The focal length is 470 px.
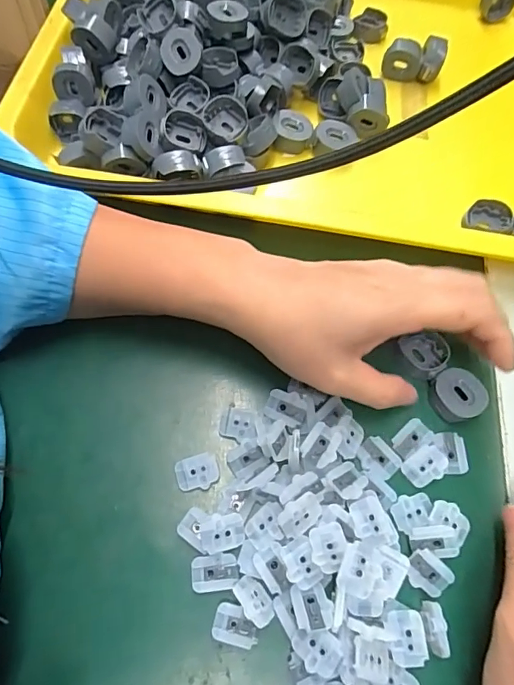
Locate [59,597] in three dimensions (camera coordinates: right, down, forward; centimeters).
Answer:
(-9.2, 11.9, 21.6)

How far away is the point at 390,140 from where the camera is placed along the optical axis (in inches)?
6.06

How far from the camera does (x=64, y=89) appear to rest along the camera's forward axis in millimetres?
309

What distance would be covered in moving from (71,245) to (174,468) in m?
0.123

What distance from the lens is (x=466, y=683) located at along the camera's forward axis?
8.11 inches

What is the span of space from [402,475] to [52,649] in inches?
7.24

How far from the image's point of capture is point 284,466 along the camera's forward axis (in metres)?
0.243

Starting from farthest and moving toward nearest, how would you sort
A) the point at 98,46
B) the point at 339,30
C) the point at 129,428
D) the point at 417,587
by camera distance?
the point at 339,30, the point at 98,46, the point at 129,428, the point at 417,587

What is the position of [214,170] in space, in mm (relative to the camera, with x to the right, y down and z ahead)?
(-26, -104, 287)

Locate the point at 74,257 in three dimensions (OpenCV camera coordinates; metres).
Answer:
(-0.090, -0.041, 0.233)

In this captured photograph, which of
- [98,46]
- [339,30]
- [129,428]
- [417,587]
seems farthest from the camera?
[339,30]

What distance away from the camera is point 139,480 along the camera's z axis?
0.239m

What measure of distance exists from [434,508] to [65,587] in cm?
18.1

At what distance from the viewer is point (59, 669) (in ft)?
0.671

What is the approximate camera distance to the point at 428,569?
0.724 feet

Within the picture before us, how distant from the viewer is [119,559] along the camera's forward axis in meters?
0.224

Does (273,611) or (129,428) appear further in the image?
(129,428)

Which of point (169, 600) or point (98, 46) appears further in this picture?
point (98, 46)

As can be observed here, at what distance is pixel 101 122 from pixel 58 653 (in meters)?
0.288

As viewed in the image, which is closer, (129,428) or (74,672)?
(74,672)

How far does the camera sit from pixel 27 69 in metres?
0.311

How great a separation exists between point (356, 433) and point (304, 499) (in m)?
0.049

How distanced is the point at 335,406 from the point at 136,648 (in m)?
0.148
